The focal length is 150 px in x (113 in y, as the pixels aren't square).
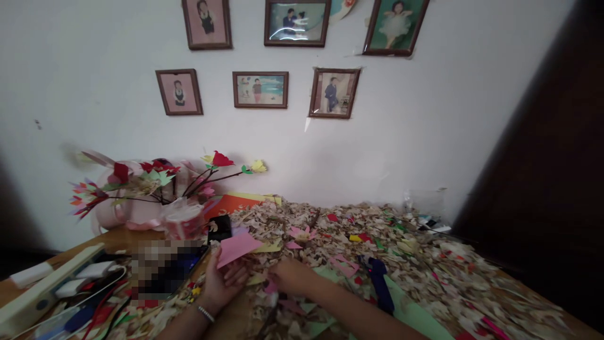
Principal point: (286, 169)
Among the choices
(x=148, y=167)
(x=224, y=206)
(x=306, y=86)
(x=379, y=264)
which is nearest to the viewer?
(x=379, y=264)

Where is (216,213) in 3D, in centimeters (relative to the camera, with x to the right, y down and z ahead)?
(-28.9, 24.0, 61.9)

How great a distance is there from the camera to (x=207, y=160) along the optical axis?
1.860 feet

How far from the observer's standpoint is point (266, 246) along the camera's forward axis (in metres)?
0.451

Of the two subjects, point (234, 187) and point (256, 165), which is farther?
point (234, 187)

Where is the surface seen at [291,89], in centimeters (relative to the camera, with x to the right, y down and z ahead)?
(2.0, -38.4, 53.9)

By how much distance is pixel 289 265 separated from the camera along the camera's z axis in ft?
1.021

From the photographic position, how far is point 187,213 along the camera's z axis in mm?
432

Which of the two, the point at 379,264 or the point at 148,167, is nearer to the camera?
the point at 379,264

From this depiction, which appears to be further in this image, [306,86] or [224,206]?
[224,206]

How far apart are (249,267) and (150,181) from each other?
1.308 feet

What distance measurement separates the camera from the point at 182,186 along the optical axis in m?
0.543

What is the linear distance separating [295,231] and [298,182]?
0.878ft

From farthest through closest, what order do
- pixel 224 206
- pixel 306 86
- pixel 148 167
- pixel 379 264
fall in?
1. pixel 224 206
2. pixel 306 86
3. pixel 148 167
4. pixel 379 264

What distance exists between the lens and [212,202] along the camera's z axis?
0.678m

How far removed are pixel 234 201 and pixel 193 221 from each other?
0.251 metres

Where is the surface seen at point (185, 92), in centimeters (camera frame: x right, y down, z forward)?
(-37.5, -38.2, 55.9)

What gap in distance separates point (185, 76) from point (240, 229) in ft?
2.440

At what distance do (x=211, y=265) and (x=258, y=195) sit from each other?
392 mm

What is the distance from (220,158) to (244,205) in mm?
299

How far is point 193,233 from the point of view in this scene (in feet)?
1.507

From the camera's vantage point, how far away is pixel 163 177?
0.416 metres

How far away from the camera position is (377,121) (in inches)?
22.41
